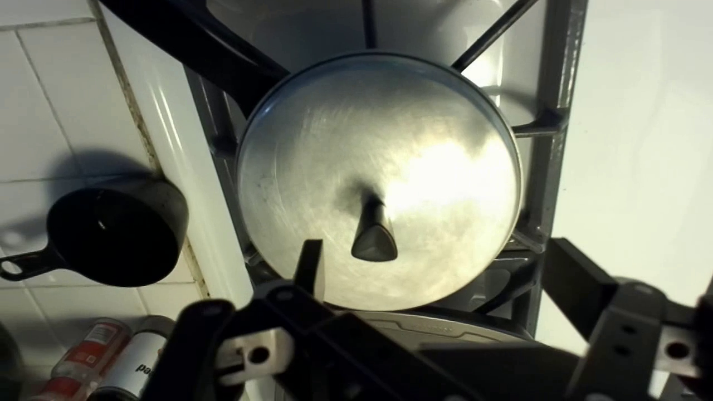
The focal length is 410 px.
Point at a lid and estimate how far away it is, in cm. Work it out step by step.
Pixel: (380, 159)
Edge pixels: (238, 181), (520, 181)
Apparent size = 520 − 238 = 282 px
Real size ≈ 15.0 cm
Depth = focal length × real size / apparent size = 410 × 15.0 / 282 = 21.8 cm
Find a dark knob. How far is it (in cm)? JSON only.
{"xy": [375, 244], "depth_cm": 19.3}
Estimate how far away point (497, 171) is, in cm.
20.8
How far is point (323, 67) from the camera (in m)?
0.195
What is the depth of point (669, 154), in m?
0.298
